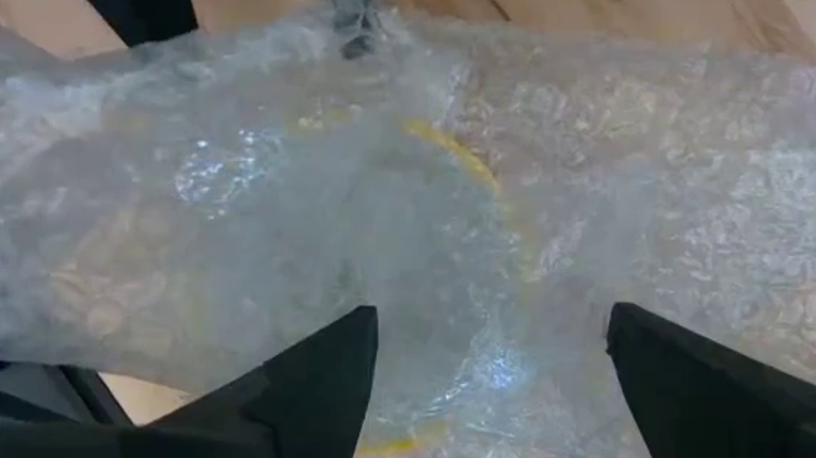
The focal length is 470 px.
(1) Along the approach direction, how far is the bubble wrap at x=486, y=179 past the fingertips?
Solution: Approx. 4.5 inches.
